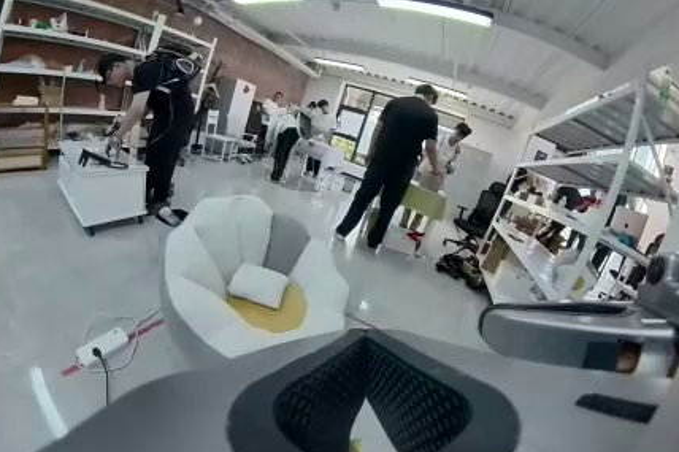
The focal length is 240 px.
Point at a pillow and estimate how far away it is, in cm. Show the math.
Location: (257, 284)
Edges: (232, 276), (284, 293)
Apparent size = √((284 − 232)² + (293 − 276)²) = 55 px
Real size ≈ 23.1 cm
Depth = focal length × real size / apparent size = 240 × 23.1 / 55 = 100.8 cm
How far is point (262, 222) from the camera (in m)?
1.15
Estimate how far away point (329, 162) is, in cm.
395.8
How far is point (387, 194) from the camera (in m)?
2.22
